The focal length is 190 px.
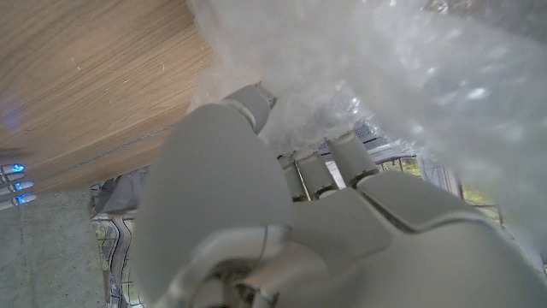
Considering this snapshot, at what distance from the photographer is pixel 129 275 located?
0.735 m

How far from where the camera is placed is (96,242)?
34.11 inches

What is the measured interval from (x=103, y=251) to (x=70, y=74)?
2.996 ft

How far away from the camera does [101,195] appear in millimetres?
880

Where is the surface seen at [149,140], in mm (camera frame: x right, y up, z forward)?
(-344, 48, 544)

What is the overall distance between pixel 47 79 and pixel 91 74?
1.85 inches

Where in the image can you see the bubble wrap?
(410,78)

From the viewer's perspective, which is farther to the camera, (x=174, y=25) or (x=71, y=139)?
(x=71, y=139)

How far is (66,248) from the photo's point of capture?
0.781 m

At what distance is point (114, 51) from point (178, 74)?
84 mm

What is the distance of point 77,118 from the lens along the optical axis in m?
0.342

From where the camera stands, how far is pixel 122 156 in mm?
602

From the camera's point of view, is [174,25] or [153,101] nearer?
[174,25]

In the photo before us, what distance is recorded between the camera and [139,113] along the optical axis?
385mm

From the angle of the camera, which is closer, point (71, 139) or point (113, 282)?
point (71, 139)

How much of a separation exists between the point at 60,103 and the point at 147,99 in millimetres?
115

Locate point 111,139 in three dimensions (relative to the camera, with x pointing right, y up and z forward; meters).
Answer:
(-0.388, 0.043, 0.468)

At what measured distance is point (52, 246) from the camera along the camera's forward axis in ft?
2.463
